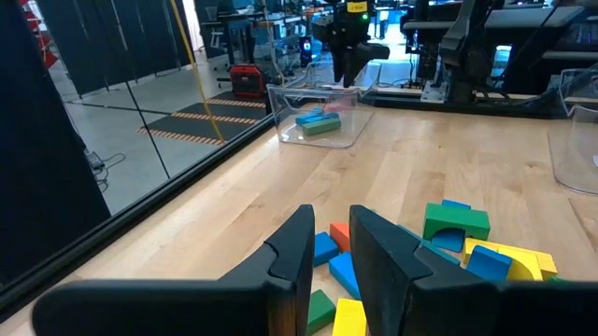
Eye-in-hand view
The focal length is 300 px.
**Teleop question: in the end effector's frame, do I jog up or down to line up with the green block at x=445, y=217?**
down

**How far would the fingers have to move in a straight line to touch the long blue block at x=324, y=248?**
8.0 inches

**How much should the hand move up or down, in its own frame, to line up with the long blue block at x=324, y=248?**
down by 4.8 inches

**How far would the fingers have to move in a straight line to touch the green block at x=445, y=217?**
9.6 inches

